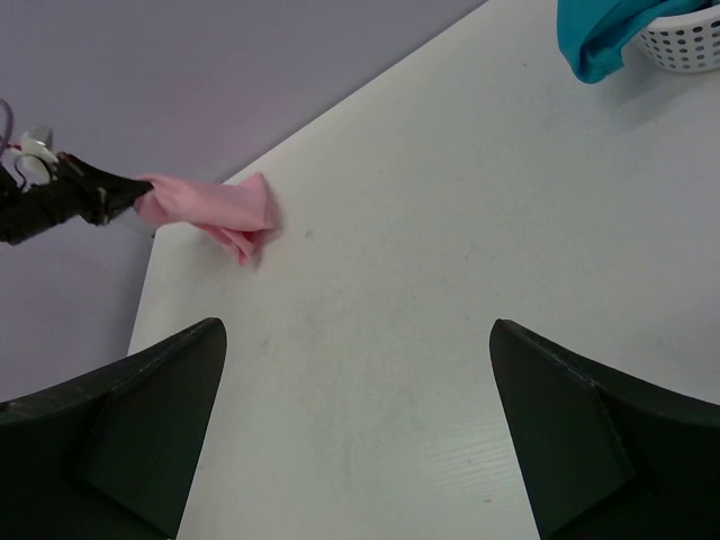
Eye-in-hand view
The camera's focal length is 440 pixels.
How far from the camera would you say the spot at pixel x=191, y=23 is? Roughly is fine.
approx. 66 cm
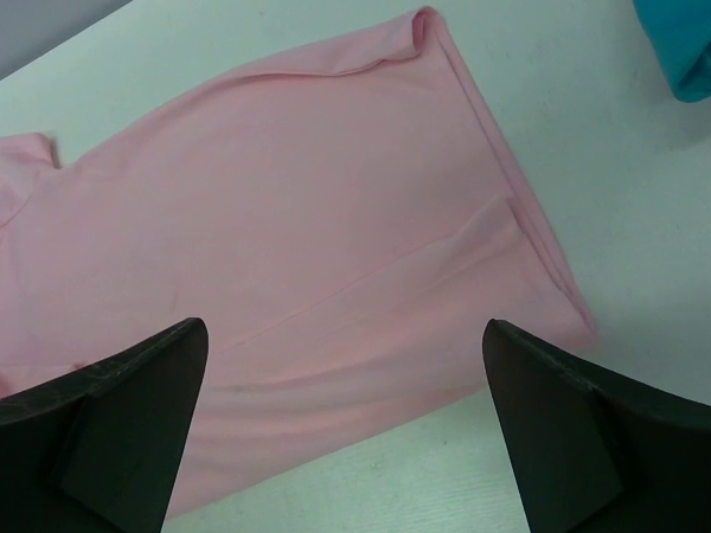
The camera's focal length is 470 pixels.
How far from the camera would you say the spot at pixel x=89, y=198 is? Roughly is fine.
approx. 43 cm
